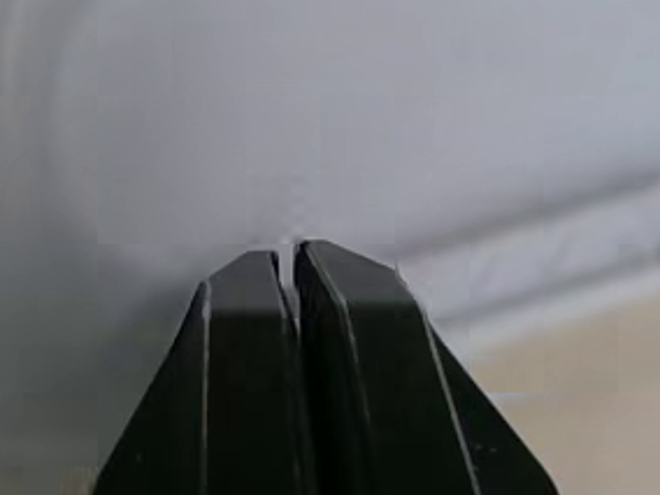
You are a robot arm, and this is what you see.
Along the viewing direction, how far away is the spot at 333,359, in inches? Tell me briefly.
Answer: The spot at 333,359 appears at a camera distance of 2.8 in.
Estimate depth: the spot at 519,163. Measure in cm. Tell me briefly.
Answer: The spot at 519,163 appears at a camera distance of 11.8 cm.
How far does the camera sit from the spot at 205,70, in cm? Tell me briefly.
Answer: Looking through the camera, the spot at 205,70 is about 11.4 cm away.
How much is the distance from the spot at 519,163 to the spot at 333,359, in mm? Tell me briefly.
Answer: The Euclidean distance from the spot at 519,163 to the spot at 333,359 measures 55 mm.
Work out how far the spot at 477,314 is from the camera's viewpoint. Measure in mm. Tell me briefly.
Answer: The spot at 477,314 appears at a camera distance of 110 mm.
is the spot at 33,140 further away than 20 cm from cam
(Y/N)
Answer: N
